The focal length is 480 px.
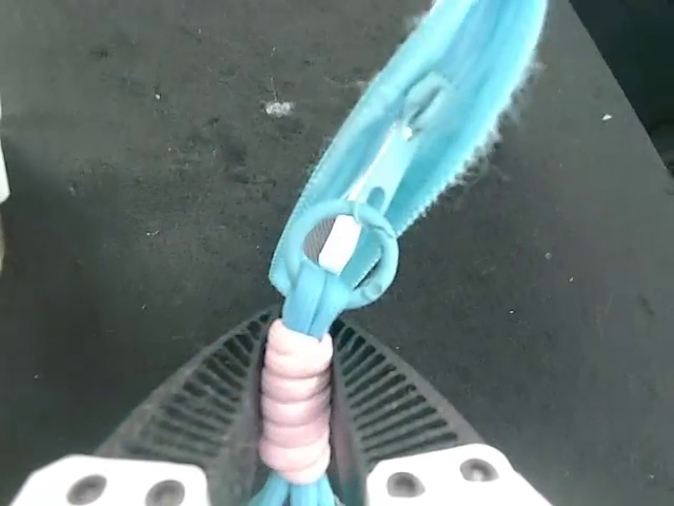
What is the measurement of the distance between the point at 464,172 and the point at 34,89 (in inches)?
9.02

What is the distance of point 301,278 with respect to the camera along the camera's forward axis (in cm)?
11.6

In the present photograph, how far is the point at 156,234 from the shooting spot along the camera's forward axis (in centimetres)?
20.4

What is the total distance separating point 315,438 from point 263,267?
0.368 feet

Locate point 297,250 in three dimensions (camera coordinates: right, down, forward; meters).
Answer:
(-0.008, 0.001, 0.117)

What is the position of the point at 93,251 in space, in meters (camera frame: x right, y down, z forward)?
(-0.095, 0.002, 0.191)

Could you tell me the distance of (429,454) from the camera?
81 millimetres

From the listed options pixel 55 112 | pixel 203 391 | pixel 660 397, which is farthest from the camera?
pixel 660 397

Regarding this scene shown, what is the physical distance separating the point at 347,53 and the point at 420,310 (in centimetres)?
16.4

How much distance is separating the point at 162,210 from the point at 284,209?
2.23 inches

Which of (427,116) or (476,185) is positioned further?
(476,185)

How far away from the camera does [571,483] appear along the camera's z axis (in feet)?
0.779

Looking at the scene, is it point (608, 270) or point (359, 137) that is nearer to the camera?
point (359, 137)

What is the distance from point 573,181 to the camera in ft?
1.093

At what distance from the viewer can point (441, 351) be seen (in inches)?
9.40

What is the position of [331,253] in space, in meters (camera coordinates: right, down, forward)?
(0.000, 0.002, 0.120)

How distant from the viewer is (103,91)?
0.719ft

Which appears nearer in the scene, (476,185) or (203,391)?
(203,391)

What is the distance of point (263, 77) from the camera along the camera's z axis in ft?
0.854

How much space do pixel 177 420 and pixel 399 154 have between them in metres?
0.077

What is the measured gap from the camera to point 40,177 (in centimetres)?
19.4

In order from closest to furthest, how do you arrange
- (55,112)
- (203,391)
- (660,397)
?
(203,391) < (55,112) < (660,397)

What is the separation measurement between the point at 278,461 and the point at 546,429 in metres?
0.182
